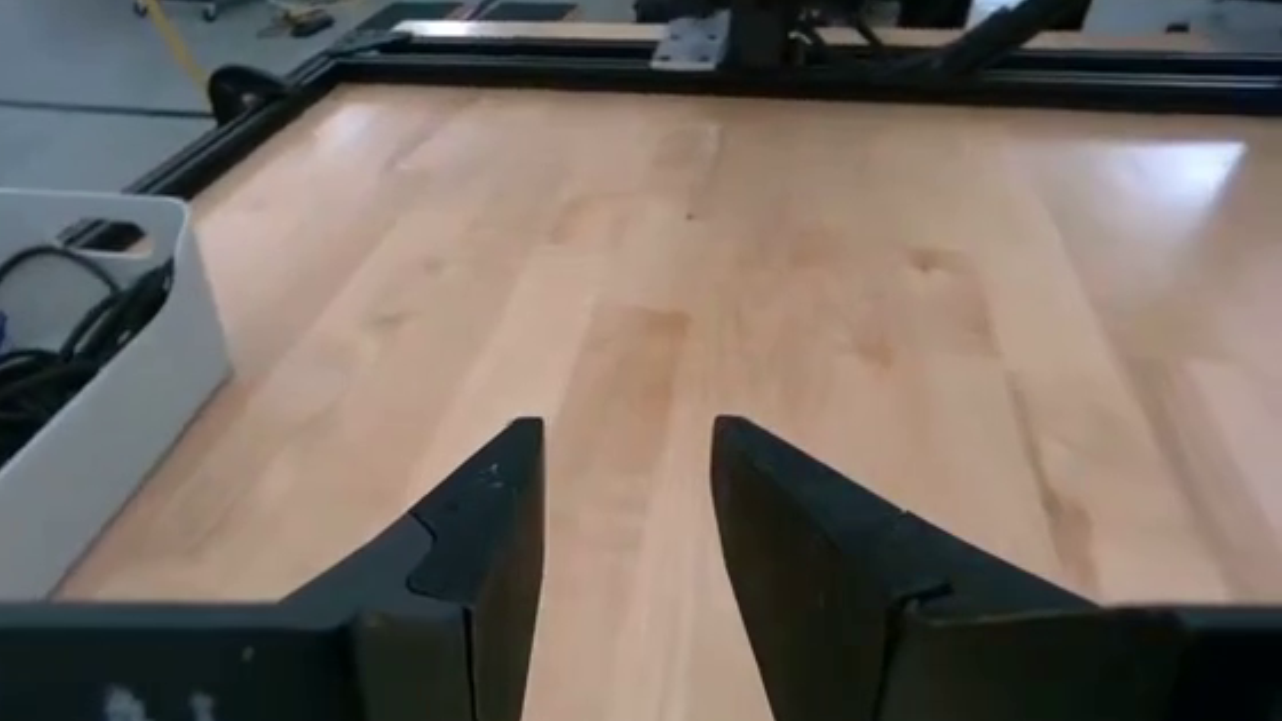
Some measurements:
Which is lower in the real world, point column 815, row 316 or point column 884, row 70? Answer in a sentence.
It's point column 815, row 316.
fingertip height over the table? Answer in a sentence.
The drop is 0.145 m.
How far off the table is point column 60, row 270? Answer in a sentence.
It's 0.046 m up.
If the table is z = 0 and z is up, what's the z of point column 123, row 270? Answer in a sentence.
It's 0.048 m up.
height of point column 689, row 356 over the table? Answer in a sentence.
Its height is 0.000 m.
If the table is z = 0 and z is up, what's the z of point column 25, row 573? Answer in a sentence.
It's 0.018 m up.
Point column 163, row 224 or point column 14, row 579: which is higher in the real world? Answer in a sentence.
Point column 163, row 224 is higher.
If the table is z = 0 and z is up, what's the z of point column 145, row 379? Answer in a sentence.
It's 0.040 m up.
